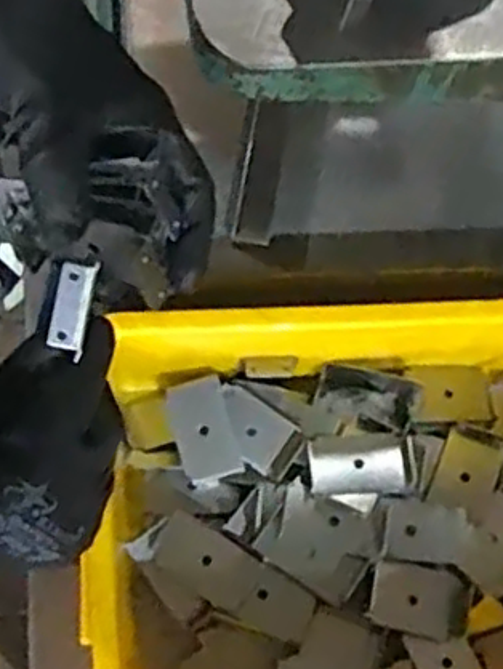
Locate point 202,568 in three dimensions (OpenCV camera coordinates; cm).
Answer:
(-3.2, 14.8, 59.6)

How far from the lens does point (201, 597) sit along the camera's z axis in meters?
0.593

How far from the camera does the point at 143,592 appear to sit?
62.0 cm

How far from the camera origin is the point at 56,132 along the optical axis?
0.365 metres

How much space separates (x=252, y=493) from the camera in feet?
2.013

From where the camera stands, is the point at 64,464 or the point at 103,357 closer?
the point at 64,464

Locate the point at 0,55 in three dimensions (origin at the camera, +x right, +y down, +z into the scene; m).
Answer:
(-0.100, -0.112, 0.368)

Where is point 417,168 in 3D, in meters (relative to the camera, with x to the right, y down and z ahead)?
(0.112, -0.114, 0.653)

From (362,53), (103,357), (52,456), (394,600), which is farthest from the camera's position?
(394,600)

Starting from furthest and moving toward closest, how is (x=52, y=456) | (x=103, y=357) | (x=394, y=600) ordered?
(x=394, y=600)
(x=103, y=357)
(x=52, y=456)

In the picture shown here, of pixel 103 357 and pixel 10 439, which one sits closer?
pixel 10 439

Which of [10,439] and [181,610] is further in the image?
[181,610]

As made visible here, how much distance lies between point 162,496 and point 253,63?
30.5cm

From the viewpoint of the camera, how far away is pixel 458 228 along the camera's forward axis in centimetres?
64.4

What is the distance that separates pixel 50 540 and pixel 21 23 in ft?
0.663

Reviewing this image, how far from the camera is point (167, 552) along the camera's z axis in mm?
597

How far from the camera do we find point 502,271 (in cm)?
64.3

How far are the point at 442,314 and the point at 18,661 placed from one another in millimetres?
835

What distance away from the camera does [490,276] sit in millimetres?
642

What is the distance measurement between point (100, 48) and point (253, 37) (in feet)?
0.250

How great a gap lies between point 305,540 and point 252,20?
329 millimetres

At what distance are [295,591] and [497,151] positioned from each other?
0.324m

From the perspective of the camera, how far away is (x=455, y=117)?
2.171 ft
